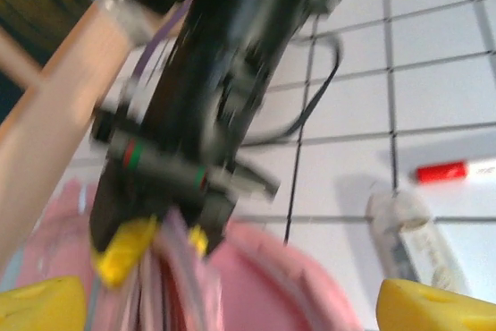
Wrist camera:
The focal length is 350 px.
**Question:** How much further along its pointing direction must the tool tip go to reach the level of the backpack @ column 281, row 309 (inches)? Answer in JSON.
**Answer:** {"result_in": 5.1}

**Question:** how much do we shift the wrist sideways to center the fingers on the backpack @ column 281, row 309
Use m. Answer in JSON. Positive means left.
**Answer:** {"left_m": -0.042}

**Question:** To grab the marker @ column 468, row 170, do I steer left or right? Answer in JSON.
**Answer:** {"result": "right"}

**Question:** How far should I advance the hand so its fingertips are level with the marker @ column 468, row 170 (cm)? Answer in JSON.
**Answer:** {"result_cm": 20.4}

